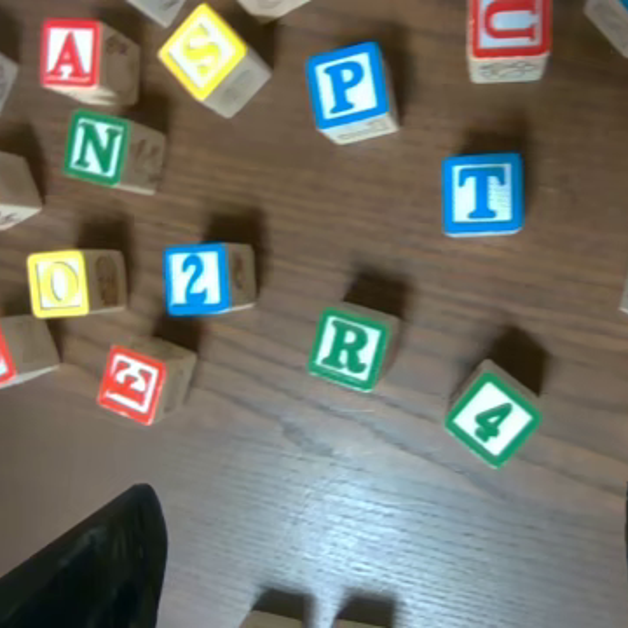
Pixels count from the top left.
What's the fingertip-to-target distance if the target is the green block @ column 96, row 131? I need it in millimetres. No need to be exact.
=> 230 mm
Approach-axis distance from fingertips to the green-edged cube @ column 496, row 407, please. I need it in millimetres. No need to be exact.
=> 119 mm
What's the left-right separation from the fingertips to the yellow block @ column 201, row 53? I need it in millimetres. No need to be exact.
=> Left 77 mm
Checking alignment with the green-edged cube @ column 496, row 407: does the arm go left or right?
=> Right
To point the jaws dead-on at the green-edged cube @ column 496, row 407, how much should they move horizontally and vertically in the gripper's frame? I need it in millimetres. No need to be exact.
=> Right 46 mm; down 58 mm
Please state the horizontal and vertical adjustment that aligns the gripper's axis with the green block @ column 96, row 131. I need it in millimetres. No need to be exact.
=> Left 127 mm; up 40 mm
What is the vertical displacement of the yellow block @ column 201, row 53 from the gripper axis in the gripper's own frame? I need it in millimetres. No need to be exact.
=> Up 72 mm
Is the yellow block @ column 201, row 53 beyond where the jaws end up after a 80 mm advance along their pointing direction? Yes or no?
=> Yes
